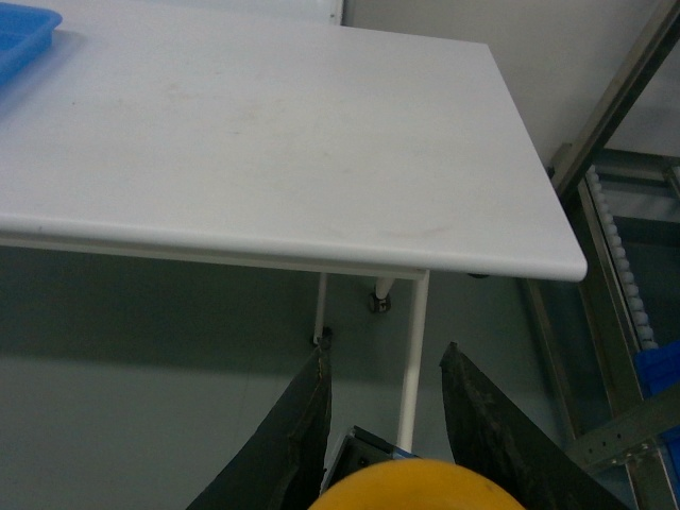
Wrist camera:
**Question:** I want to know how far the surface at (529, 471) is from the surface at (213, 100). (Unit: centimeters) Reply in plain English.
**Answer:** In the real scene, the surface at (529, 471) and the surface at (213, 100) are separated by 53.2 centimeters, point to point.

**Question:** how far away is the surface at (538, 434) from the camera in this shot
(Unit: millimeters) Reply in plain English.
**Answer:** The surface at (538, 434) appears at a camera distance of 72 millimeters.

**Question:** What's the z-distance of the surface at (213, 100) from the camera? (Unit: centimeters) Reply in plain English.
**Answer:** From where the picture was taken, the surface at (213, 100) is about 50.7 centimeters away.

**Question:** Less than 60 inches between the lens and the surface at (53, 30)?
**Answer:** Yes.

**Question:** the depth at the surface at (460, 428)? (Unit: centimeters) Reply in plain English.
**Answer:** The camera sees the surface at (460, 428) at a depth of 8.5 centimeters.

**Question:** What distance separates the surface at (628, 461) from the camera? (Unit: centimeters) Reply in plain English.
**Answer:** The range from the camera to the surface at (628, 461) is 83.7 centimeters.

